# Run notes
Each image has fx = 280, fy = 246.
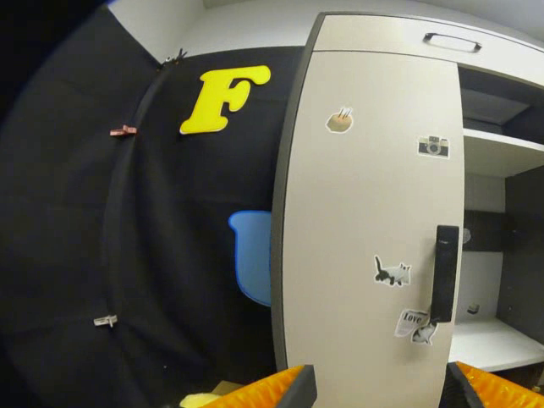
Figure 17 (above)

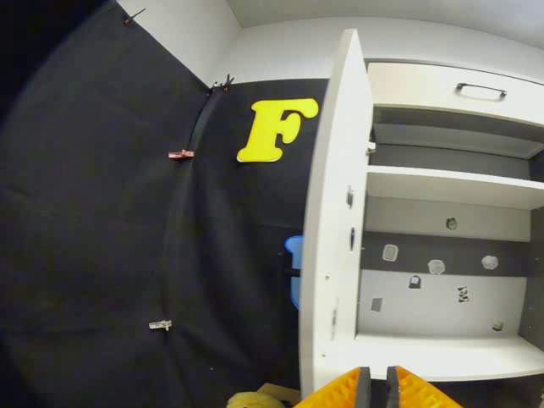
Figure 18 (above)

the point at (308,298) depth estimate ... 23.4 cm
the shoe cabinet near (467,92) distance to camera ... 43.5 cm
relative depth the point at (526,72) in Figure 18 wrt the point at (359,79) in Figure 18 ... 34.2 cm
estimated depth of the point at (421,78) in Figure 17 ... 35.8 cm
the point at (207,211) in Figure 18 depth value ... 102.8 cm
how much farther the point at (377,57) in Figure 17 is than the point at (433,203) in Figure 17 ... 6.7 cm
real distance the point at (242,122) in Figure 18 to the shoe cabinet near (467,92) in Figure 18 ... 85.4 cm
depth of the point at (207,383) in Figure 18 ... 93.4 cm
